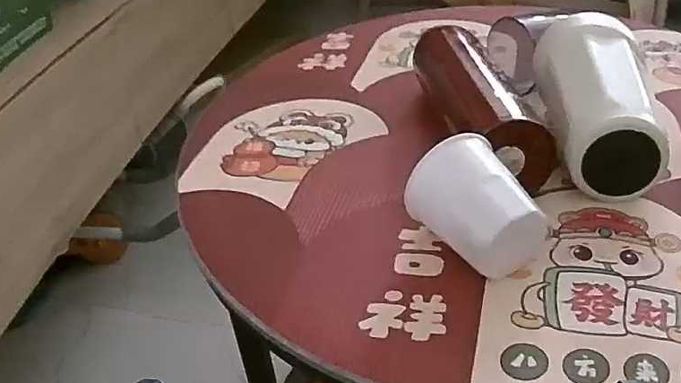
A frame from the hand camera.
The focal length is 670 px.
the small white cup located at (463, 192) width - 5.4 cm.
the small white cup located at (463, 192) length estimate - 8.1 cm.
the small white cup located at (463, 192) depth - 35.8 cm.
